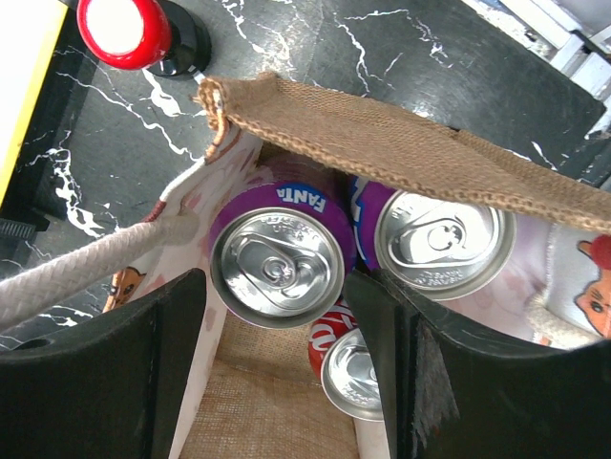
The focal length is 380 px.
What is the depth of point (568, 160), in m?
0.259
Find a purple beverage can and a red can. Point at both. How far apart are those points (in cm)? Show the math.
Purple beverage can: at (283, 248), depth ~ 14.6 cm
Red can: at (338, 320), depth ~ 16.4 cm
Gap across the image ~ 4.0 cm
Depth gap = 16.4 - 14.6 = 1.8 cm
Straight-line distance = sqrt(gap across the image**2 + depth gap**2) = sqrt(4.0**2 + 1.8**2) = 4.4 cm
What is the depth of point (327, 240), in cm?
14.5
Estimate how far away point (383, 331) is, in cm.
12.5
